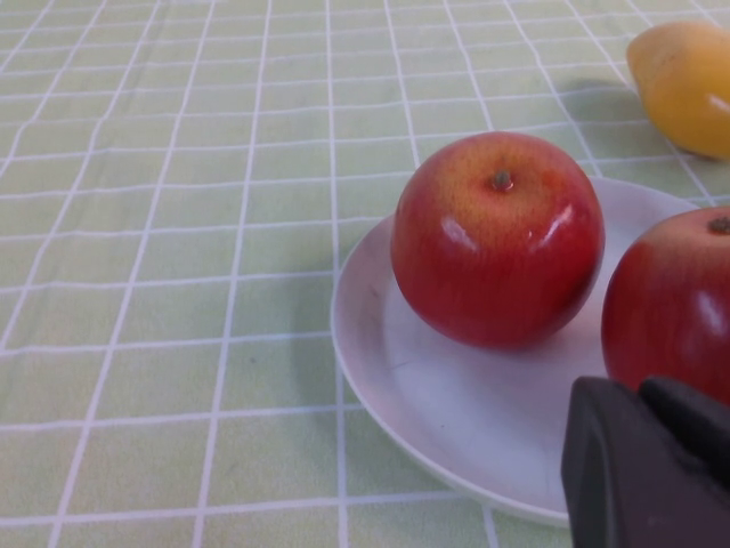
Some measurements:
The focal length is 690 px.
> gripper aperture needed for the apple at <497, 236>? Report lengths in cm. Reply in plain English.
The real width of the apple at <497, 236> is roughly 7.5 centimetres.
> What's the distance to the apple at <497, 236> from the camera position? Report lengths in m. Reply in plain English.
The camera is separated from the apple at <497, 236> by 0.232 metres.
